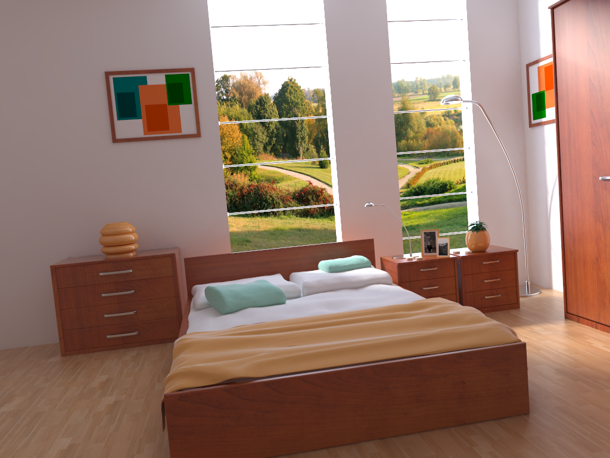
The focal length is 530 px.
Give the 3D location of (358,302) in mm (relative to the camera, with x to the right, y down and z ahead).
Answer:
(312, 426, 3060)

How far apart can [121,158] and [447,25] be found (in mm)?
4130

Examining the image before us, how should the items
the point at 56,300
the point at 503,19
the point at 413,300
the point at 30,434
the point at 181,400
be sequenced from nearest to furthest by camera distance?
the point at 181,400, the point at 30,434, the point at 413,300, the point at 56,300, the point at 503,19

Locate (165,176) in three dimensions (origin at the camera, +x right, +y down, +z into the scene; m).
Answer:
(-1.06, -0.39, 3.99)

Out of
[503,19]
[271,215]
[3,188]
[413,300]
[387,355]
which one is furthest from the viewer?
[271,215]

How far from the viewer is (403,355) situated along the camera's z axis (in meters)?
2.08

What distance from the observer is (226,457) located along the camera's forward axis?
6.38 ft

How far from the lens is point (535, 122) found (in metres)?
4.30

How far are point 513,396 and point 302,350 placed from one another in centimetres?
87

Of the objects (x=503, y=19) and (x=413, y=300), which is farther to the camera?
(x=503, y=19)

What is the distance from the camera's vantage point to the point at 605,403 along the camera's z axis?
2.19m

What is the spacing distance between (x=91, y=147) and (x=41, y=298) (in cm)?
117

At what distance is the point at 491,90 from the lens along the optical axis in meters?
4.41

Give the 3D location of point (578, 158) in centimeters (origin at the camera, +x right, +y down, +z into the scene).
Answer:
(165, -43, 319)

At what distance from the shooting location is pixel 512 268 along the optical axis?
12.4 ft

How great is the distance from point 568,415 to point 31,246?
357 centimetres

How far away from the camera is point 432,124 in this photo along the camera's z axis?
6225 millimetres

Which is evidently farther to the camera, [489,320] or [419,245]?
[419,245]

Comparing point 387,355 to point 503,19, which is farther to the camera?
point 503,19

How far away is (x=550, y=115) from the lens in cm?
412

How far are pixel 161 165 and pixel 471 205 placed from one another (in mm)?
2597

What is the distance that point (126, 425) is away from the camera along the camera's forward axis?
7.78ft

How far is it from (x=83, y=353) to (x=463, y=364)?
8.57 feet
